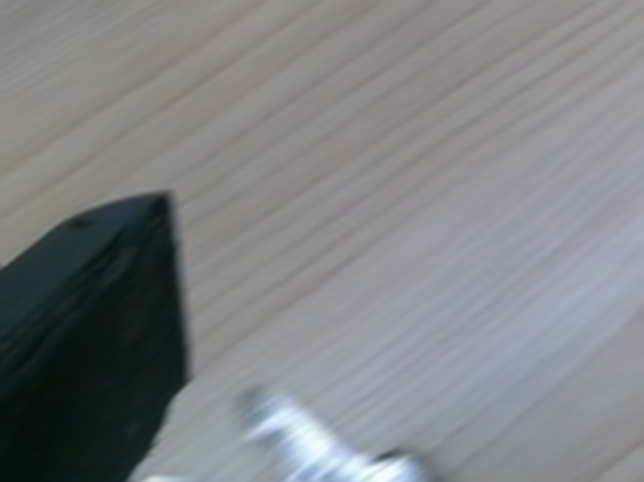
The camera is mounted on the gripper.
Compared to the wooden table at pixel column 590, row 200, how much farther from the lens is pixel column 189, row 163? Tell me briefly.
Just about 1.2 inches.
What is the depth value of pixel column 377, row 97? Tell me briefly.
7.5 inches or so.
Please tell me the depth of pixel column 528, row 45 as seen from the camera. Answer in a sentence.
It's about 7.3 inches away.
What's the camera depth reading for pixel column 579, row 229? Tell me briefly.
Estimated at 6.6 inches.
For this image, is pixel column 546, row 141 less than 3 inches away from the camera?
no
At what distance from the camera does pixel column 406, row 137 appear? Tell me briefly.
Depth: 7.3 inches.
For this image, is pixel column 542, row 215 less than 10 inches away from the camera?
yes
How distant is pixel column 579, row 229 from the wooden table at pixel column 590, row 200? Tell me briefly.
About 0.3 inches apart.
